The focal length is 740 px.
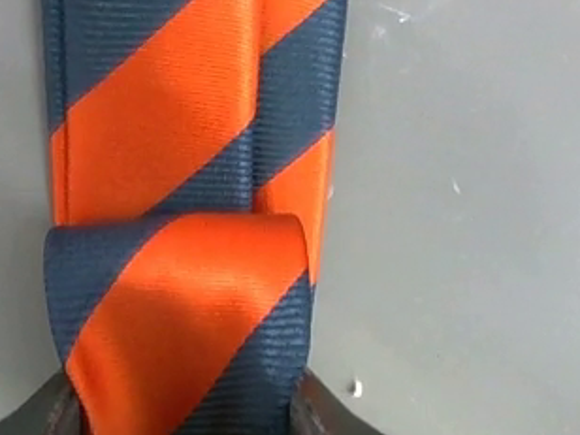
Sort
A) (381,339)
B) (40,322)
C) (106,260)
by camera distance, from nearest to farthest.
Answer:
(106,260), (40,322), (381,339)

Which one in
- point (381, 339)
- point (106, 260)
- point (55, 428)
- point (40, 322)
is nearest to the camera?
point (55, 428)

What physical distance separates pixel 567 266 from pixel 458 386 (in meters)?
0.035

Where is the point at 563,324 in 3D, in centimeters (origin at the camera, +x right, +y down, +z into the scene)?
(6.1, 2.4, 17.4)

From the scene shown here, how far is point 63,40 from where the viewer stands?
0.121 m

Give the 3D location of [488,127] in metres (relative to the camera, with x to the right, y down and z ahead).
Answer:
(0.039, -0.018, 0.155)

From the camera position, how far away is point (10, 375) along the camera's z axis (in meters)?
0.144

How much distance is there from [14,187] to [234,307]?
0.168ft

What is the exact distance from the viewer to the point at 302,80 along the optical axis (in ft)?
0.422

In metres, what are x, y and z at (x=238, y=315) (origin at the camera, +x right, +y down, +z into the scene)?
(-0.008, 0.015, 0.116)

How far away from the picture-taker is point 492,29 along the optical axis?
149 millimetres

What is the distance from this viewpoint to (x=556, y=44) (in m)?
0.154

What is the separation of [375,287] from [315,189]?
0.034m

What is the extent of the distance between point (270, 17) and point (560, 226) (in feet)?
0.267

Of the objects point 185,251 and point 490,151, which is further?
point 490,151

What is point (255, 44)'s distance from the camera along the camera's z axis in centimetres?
12.4

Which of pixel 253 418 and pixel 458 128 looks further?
pixel 458 128

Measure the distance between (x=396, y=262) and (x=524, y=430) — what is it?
56 mm

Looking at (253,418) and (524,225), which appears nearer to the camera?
(253,418)

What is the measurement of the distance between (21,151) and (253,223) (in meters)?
0.047

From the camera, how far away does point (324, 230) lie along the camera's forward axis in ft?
0.502

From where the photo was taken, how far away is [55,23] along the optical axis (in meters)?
0.119

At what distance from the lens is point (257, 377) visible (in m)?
0.117
